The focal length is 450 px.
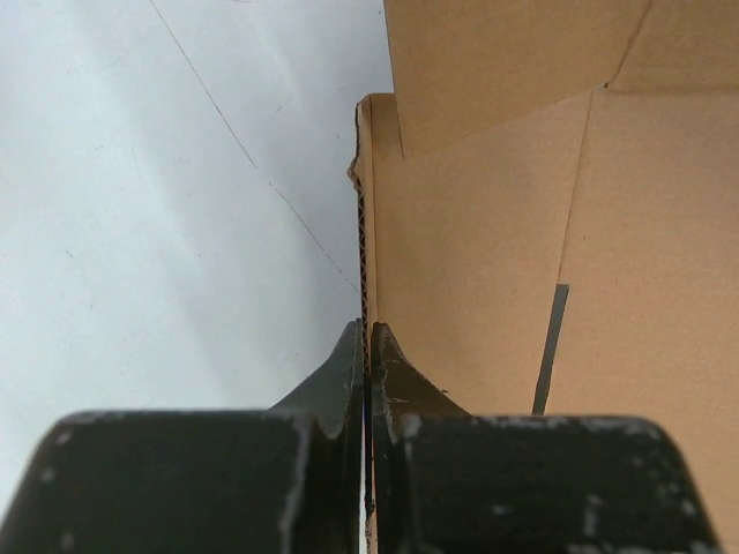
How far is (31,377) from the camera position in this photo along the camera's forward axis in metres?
0.226

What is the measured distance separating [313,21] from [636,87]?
0.400 ft

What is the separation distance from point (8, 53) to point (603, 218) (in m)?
0.263

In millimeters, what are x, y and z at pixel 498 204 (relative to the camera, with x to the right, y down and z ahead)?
(45, -26, 162)

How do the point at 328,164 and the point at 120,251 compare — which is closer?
the point at 328,164

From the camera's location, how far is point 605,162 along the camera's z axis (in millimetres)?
156

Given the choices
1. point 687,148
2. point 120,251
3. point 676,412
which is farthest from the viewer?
point 120,251

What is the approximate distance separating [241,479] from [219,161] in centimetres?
18.4

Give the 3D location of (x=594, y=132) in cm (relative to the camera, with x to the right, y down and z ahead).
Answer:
(7.6, -5.0, 15.3)

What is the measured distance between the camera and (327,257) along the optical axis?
0.192 metres

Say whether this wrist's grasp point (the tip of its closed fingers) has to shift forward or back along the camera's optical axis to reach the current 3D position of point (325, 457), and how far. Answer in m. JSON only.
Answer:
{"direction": "back", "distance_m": 0.109}

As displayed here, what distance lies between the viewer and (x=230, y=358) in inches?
8.15

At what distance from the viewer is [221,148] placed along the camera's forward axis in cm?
19.1

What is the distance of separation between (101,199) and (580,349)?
0.219 metres

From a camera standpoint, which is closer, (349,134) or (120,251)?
(349,134)

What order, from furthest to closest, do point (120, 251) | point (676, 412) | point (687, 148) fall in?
point (120, 251)
point (676, 412)
point (687, 148)

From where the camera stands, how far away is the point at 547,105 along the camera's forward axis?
0.151 m

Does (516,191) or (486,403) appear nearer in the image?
(516,191)

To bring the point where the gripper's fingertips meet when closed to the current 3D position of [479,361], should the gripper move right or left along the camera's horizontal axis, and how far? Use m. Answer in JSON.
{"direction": "right", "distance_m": 0.044}

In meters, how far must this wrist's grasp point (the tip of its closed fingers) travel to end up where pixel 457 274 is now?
0.043

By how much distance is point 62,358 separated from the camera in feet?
0.727

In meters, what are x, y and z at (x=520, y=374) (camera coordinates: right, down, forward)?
(0.059, 0.040, 0.179)

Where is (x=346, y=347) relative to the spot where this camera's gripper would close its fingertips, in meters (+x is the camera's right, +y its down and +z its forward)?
(-0.005, 0.001, -0.033)

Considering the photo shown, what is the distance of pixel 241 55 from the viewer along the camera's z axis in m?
0.183

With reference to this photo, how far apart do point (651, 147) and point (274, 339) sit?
0.167m

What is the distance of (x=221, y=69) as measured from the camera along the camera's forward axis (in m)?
0.186

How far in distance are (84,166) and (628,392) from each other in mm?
257
